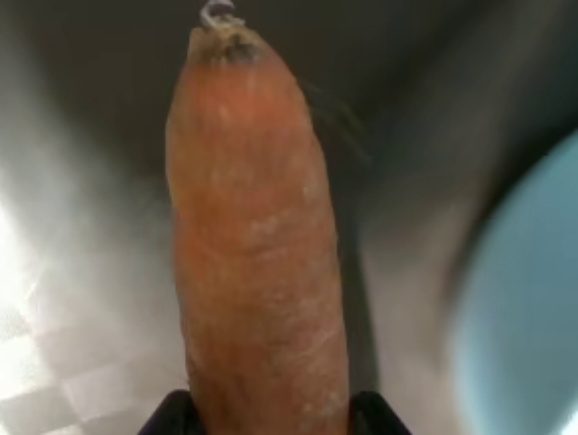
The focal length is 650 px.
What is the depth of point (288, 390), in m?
0.087
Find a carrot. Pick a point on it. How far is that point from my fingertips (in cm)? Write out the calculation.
Where the fingertips would meet: pixel (257, 426), depth ≈ 9.5 cm
Carrot: pixel (256, 258), depth ≈ 8.1 cm
Forward = object depth − fingertip depth = 8.1 − 9.5 = -1.4 cm
Right of the fingertips ≈ 0.0 cm
Down from the fingertips ≈ -2.6 cm
Straight-line distance = √(forward² + right² + down²) = √((-1.4)² + 0.0² + (-2.6)²) = 3.0 cm
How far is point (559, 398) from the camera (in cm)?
9.5
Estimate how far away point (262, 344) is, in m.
0.084
